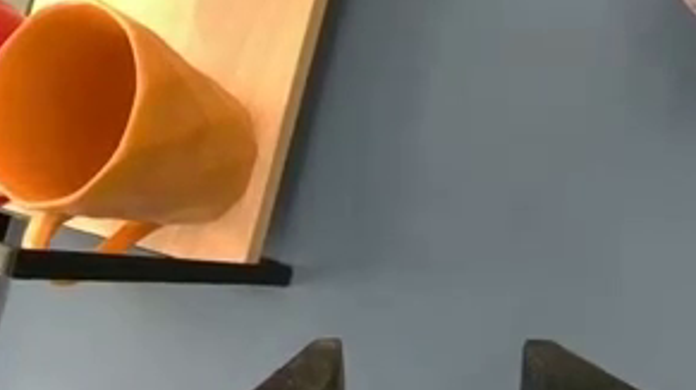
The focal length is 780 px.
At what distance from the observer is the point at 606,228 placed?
13.35 inches

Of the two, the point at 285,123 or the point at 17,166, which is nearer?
the point at 17,166

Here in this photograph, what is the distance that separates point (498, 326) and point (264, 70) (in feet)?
0.56

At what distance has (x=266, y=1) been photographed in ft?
1.32

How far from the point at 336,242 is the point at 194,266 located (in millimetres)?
79

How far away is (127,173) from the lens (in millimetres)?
306

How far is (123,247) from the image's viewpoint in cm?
37.2

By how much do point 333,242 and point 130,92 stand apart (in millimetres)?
123

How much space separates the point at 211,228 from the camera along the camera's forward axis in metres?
0.39

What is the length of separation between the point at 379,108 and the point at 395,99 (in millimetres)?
10

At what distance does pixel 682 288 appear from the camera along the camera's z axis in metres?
0.32

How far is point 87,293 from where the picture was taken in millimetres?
466

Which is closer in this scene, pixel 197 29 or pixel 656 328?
pixel 656 328

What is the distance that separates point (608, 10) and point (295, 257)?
0.19 m

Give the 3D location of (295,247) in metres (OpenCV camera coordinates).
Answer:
(-0.027, 0.028, 0.408)

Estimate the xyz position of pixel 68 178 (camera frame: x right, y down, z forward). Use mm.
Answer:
(-123, -7, 344)

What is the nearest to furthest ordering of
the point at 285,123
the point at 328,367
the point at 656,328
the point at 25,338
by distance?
the point at 328,367 → the point at 656,328 → the point at 285,123 → the point at 25,338

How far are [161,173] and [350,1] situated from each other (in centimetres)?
15.7

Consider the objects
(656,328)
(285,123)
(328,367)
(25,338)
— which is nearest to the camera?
(328,367)

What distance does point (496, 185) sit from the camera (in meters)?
0.36

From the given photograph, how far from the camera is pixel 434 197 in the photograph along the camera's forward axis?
0.38 meters

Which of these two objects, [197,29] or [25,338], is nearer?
[197,29]

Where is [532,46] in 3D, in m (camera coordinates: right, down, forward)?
(0.088, -0.070, 0.370)
